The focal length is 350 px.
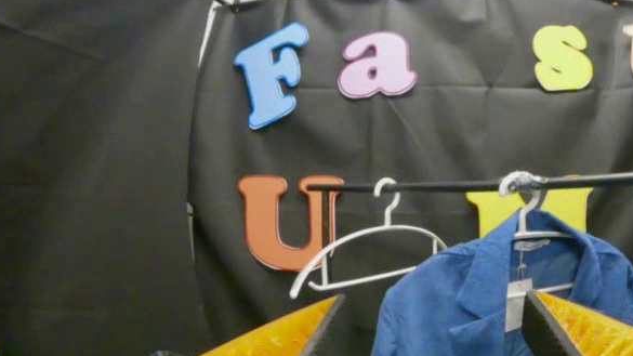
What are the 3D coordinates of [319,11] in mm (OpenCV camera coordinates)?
(-27, -603, 1013)

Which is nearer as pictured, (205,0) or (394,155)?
(394,155)

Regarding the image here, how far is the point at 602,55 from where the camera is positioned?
65.8 cm

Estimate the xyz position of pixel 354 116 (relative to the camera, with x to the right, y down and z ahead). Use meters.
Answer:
(0.099, -0.188, 0.920)

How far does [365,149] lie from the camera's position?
90.5 cm

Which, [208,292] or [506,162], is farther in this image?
[208,292]

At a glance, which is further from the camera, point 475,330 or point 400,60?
point 400,60

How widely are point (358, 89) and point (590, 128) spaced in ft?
2.146

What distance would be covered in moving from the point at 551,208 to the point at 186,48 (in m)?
1.234

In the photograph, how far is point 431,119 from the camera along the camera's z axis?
0.848m

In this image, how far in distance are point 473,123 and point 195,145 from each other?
2.692 ft

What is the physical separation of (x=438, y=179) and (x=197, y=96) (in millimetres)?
801

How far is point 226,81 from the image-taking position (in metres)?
1.066

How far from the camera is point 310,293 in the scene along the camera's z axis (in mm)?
930

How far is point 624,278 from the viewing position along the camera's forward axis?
31.7 cm

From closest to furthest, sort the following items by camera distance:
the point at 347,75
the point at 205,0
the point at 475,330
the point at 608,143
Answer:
the point at 475,330 → the point at 608,143 → the point at 347,75 → the point at 205,0

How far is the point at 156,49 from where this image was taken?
945 millimetres

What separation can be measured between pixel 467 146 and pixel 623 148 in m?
0.441

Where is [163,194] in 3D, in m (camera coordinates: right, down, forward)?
(-0.451, 0.061, 0.935)

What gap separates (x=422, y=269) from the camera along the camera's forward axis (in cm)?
39.6

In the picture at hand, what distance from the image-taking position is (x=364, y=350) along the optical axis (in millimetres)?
871

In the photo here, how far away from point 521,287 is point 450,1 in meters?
0.926

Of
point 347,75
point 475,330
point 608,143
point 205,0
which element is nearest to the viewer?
point 475,330
